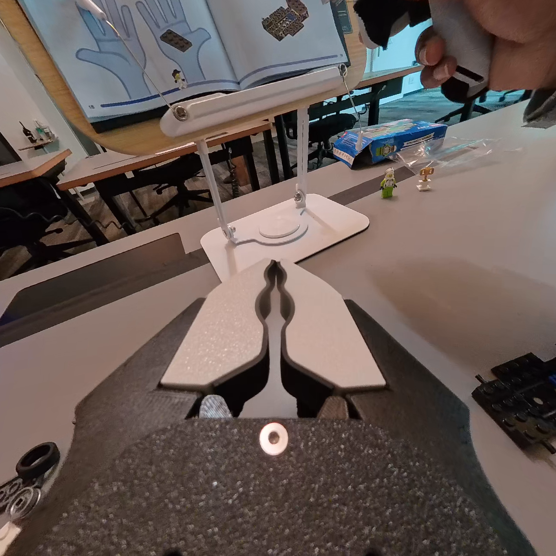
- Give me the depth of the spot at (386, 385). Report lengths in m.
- The spot at (386, 385) sits about 0.064 m away.
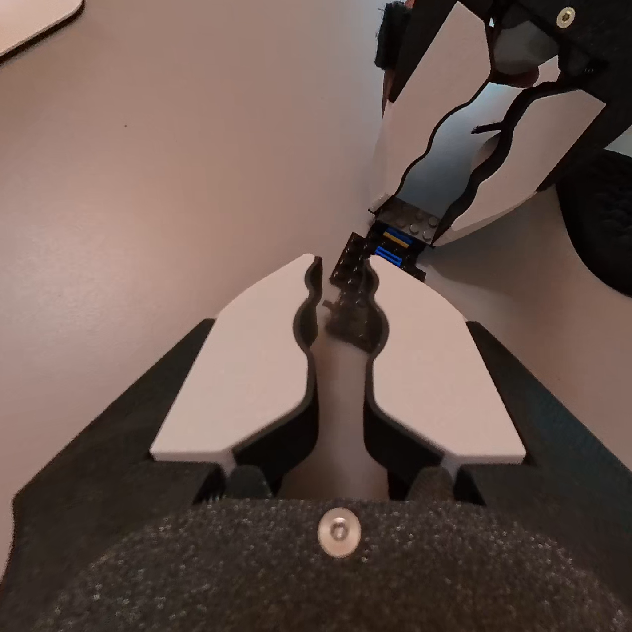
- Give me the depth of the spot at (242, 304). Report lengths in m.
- The spot at (242, 304) sits about 0.101 m away.
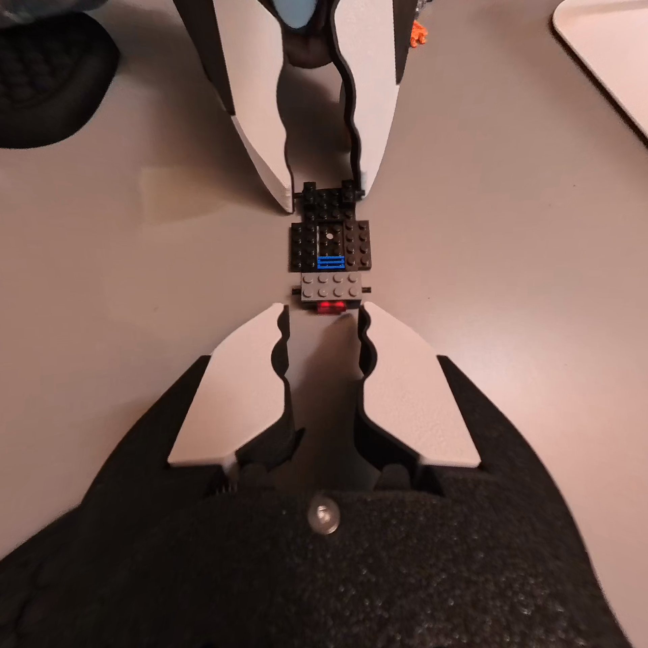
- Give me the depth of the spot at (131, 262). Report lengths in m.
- The spot at (131, 262) sits about 0.172 m away.
